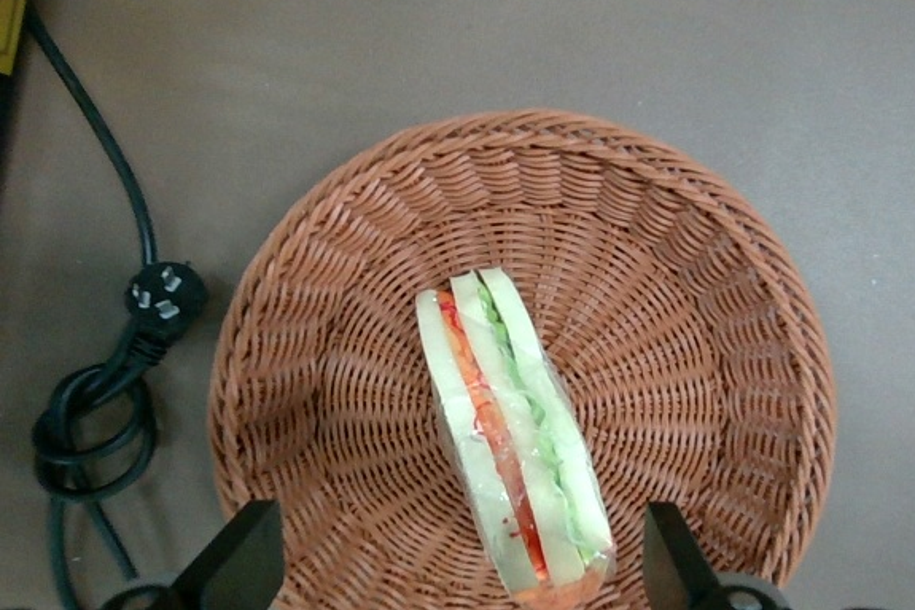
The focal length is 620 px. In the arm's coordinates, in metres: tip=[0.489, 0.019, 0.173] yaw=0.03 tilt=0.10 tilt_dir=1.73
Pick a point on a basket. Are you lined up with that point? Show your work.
Basket: at (700, 338)
Spot straight below the gripper: (485, 432)
Error right in the picture ≈ 0.109 m
Error up in the picture ≈ 0.029 m
Picture right, in the arm's axes = (cos(yaw), sin(yaw)) = (cos(0.03), sin(0.03)) = (1.000, 0.030)
Picture up, in the arm's axes = (-sin(yaw), cos(yaw)) = (-0.030, 1.000)
Move = error right × picture right + error up × picture up = 0.109 × (1.000, 0.030) + 0.029 × (-0.030, 1.000) = (0.108, 0.032) m
Target = tip + move = (0.489, 0.019) + (0.108, 0.032) = (0.597, 0.051) m
Length of the move = √(0.108² + 0.032²) = 0.113 m
Lined up (within 0.02 m)? 0.113 ≥ 0.02, so no
